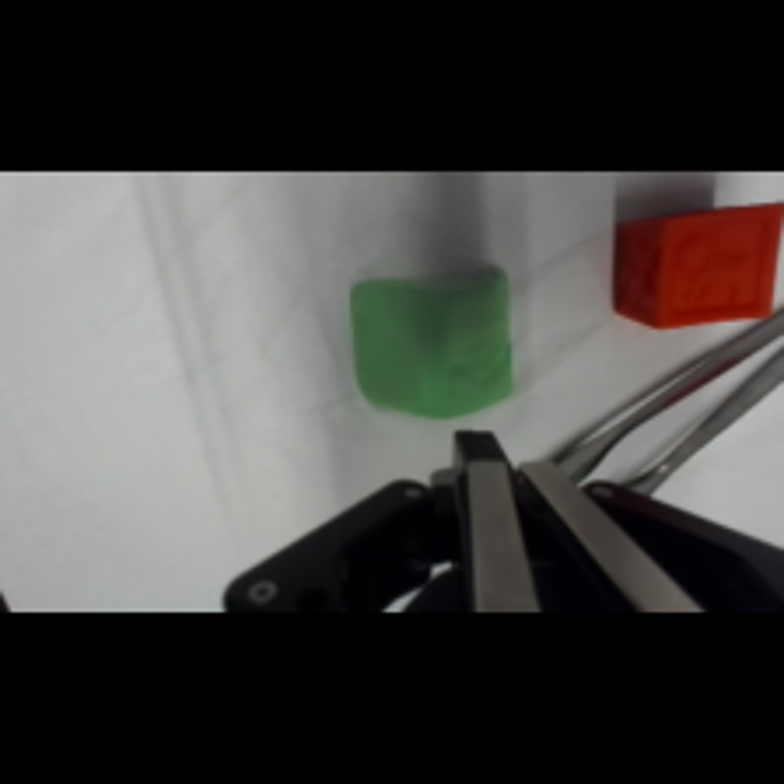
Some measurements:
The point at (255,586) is 21.0 cm above the table.
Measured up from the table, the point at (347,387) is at 0.0 cm.
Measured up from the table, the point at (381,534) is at 19.0 cm.
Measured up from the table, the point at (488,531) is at 19.8 cm.
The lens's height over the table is 27.4 cm.
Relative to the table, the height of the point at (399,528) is 18.6 cm.
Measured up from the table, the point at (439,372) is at 4.3 cm.
